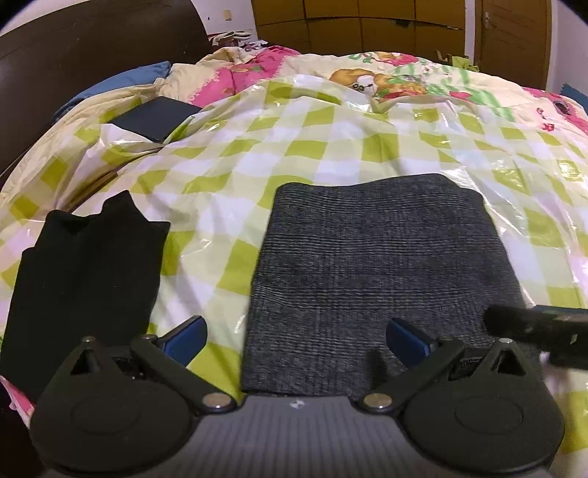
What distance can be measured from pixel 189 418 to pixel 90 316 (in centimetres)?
23.4

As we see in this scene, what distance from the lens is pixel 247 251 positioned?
25.7 centimetres

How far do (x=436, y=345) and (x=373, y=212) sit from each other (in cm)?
14.5

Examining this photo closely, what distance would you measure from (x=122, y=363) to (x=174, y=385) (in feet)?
0.117

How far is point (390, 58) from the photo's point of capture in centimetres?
77.1

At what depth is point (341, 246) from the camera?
20.4 centimetres

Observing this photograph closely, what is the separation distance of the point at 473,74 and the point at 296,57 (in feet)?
2.165

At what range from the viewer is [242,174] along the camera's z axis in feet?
1.089

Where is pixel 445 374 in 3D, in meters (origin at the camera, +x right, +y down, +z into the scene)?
(0.050, 0.040, 0.075)

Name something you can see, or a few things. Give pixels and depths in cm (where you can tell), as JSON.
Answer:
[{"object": "cartoon-print quilt", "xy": [386, 79], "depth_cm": 57.5}, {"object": "folded black garment", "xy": [85, 272], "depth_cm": 22.0}, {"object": "blue cloth", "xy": [121, 83], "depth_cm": 49.5}, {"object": "folded grey pants", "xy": [378, 279], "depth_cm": 19.1}, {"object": "shiny green-and-white checked plastic sheet", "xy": [330, 146], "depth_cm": 37.0}, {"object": "dark headboard", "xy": [74, 48]}]

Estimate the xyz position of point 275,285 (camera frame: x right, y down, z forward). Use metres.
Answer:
(-0.015, 0.023, 0.194)

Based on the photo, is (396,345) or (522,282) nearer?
(396,345)

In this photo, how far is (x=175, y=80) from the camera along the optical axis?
623mm

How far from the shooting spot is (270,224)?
0.711 ft

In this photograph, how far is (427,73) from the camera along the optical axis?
69.1 centimetres

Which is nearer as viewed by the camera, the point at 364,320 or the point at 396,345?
the point at 396,345

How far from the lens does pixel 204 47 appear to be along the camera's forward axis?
0.968 m

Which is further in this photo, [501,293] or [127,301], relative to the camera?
[127,301]
